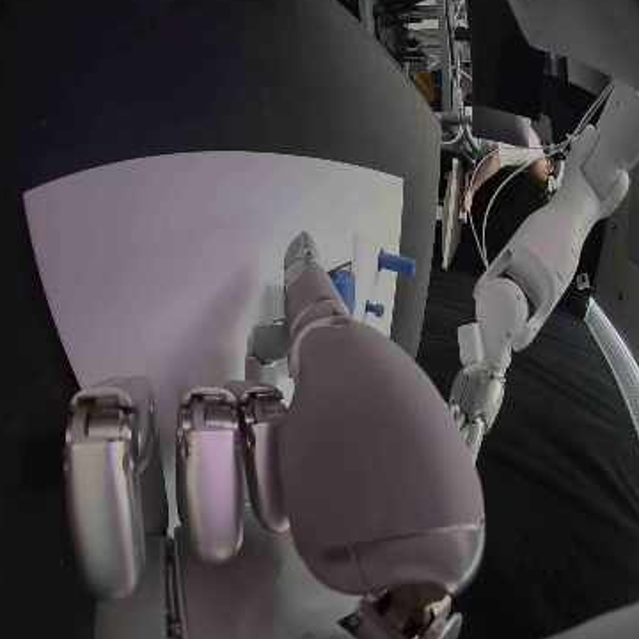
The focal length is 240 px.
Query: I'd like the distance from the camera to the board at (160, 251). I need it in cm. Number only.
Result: 8.9
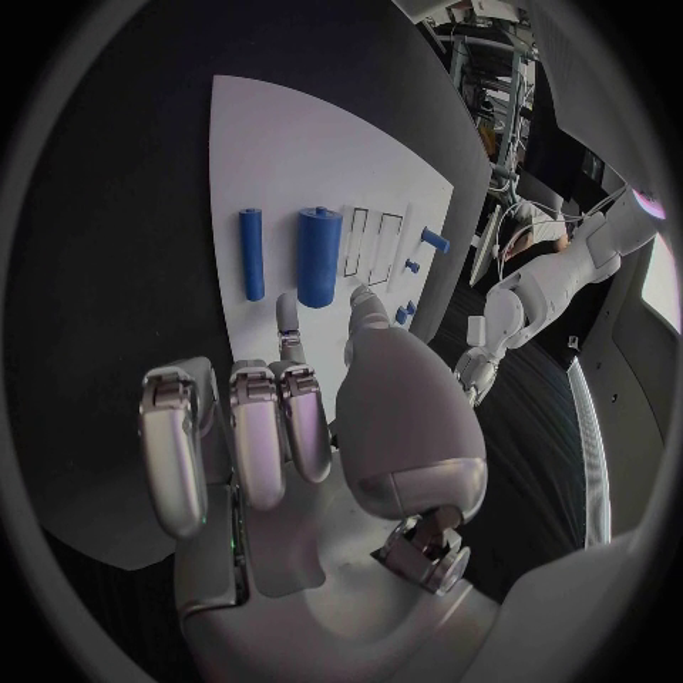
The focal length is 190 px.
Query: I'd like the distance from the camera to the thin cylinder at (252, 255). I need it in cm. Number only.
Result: 11.4
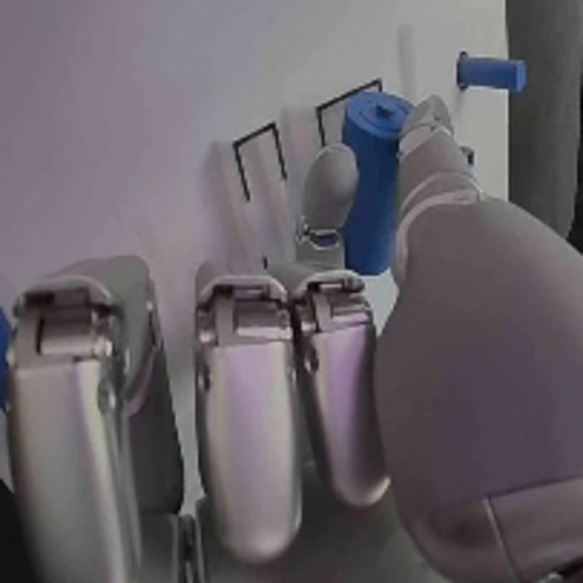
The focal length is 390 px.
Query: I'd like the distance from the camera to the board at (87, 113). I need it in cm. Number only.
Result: 10.8
